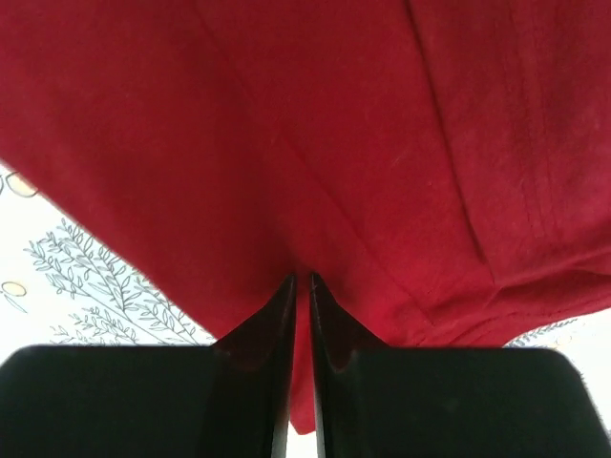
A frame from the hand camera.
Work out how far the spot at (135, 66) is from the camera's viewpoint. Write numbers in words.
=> Ten centimetres
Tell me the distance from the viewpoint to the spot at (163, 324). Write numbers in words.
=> Sixteen centimetres
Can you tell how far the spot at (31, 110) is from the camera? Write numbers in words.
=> Ten centimetres
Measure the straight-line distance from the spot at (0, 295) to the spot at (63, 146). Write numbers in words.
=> Eight centimetres
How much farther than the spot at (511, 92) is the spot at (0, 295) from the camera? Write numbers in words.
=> Four centimetres
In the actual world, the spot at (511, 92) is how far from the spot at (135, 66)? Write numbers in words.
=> Ten centimetres
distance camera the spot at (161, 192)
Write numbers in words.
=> Twelve centimetres
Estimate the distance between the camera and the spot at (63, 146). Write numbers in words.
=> Eleven centimetres
